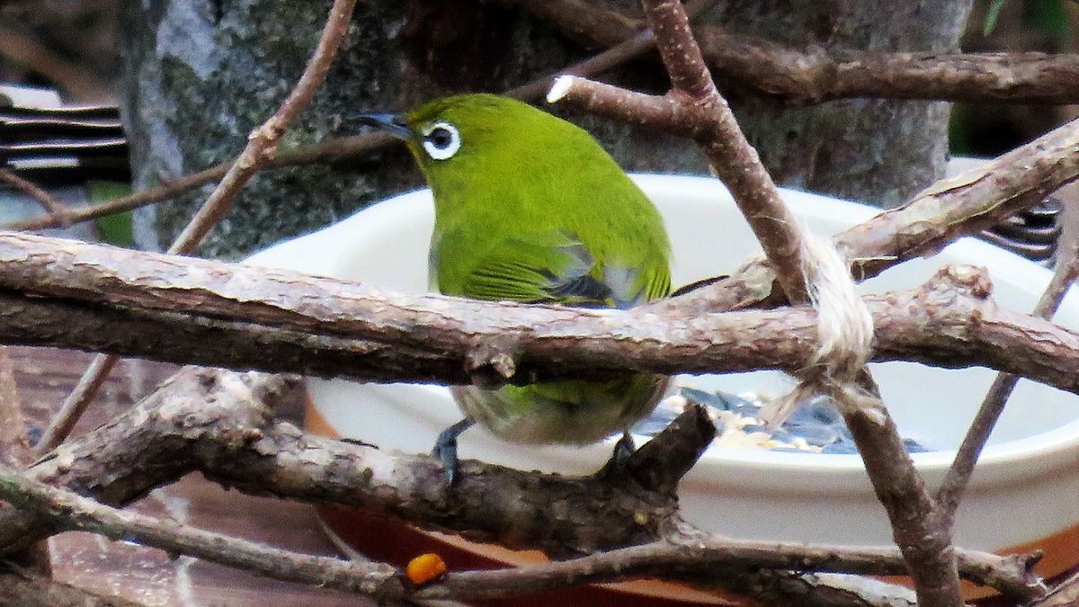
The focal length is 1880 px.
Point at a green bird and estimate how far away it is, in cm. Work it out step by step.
Position in the image: (535, 253)
Edges: (484, 94), (616, 454)
Size in pixels = √((616 − 484)² + (454 − 94)²) = 383 px
Real size ≈ 7.5 cm
Distance from the camera = focal length × real size / size in pixels = 1880 × 7.5 / 383 = 36.8 cm
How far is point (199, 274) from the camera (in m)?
0.240
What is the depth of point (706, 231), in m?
0.457
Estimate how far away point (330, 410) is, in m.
0.364
